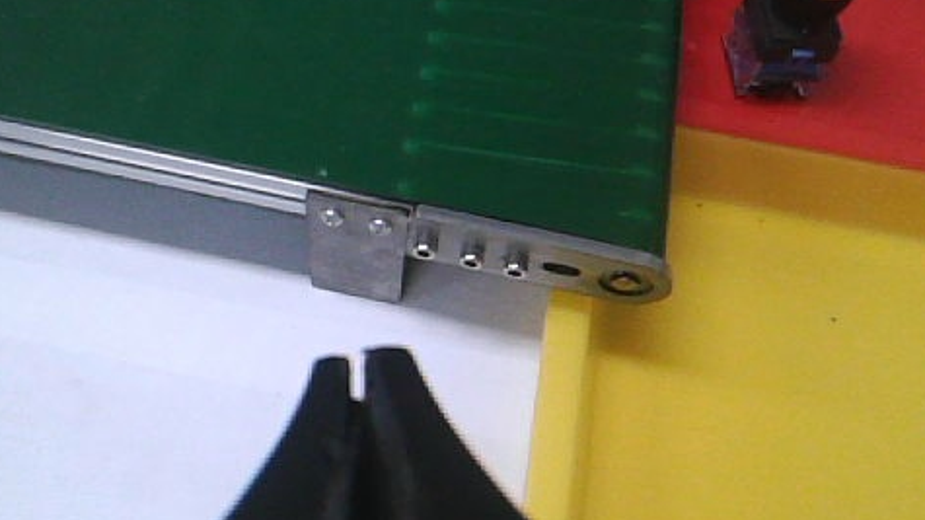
Give me the side offset to the yellow tray at x=760, y=441, measured from the fingertips.
Right: 5.2 inches

gripper pushed 4.5 inches where it points... still short of the yellow tray at x=760, y=441? Reply YES or NO.
YES

Compute the lateral displacement of the red tray at x=898, y=102 from the center of the fingertips.
Right: 8.6 inches

Should the arm shift up or down, in the image from its camera, to be aimed at the yellow tray at x=760, y=441?
Down

If the hand keeps moving straight where it points, how far until the fingertips are level with the red tray at x=898, y=102?
Around 11.3 inches

